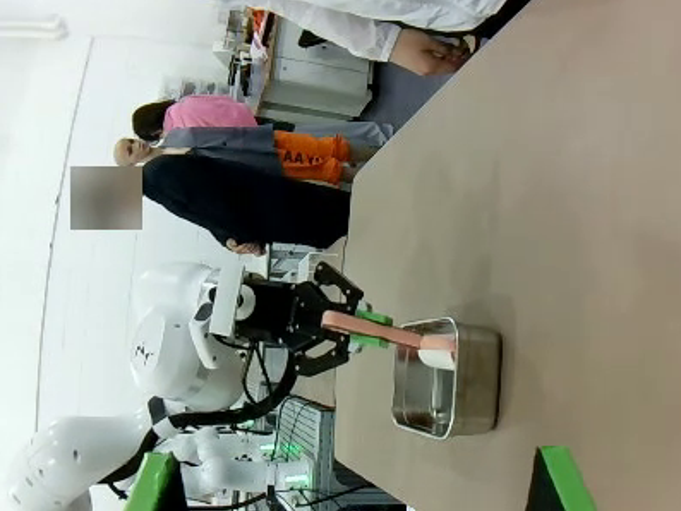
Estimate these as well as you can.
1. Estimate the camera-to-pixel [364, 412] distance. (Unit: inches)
41.5 inches
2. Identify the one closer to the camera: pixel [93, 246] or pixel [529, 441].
Pixel [529, 441]
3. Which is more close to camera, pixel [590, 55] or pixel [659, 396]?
Pixel [659, 396]
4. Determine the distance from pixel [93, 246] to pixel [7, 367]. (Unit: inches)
47.9 inches
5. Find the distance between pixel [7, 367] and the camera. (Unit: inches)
175.5 inches
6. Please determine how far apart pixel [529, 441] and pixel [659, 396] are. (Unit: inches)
7.0 inches
